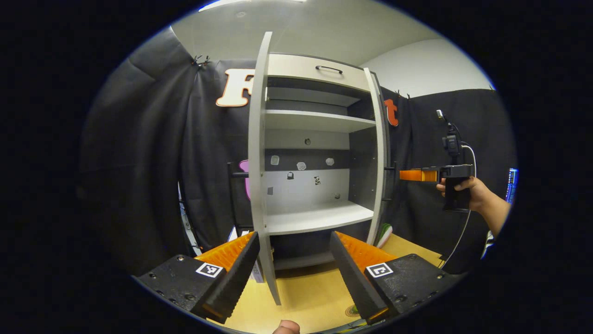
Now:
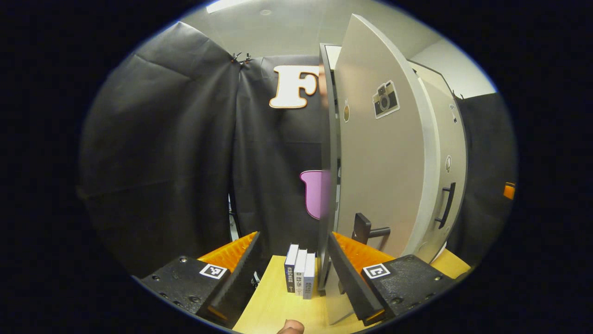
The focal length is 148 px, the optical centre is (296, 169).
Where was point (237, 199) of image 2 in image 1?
[186, 187]
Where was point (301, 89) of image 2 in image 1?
[244, 90]
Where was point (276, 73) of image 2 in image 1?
[226, 75]
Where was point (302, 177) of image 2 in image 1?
[241, 166]
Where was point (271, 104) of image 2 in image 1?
[218, 102]
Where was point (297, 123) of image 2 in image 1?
[237, 119]
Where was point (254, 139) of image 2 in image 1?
[200, 134]
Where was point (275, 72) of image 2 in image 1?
[226, 74]
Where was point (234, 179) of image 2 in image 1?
[183, 170]
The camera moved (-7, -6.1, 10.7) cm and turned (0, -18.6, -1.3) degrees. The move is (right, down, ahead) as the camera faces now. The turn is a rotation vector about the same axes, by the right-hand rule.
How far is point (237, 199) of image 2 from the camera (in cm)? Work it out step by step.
Same point in image 1: (186, 187)
Lens distortion: too large to triangulate
Depth ~ 65.5 cm
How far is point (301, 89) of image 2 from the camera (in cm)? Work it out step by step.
Same point in image 1: (244, 90)
Lens distortion: too large to triangulate
Depth ~ 62.5 cm
